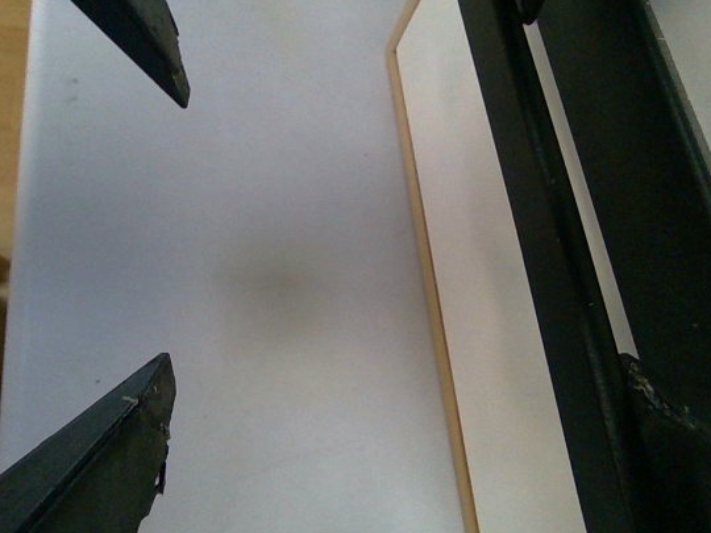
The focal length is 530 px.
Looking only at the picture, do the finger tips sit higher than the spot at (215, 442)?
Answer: Yes.
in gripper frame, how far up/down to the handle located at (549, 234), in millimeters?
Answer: 23 millimeters up.
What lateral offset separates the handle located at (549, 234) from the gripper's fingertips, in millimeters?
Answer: 32 millimeters to the right.
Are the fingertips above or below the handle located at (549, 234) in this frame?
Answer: Below.
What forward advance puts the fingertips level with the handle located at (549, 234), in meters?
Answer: 0.013 meters.
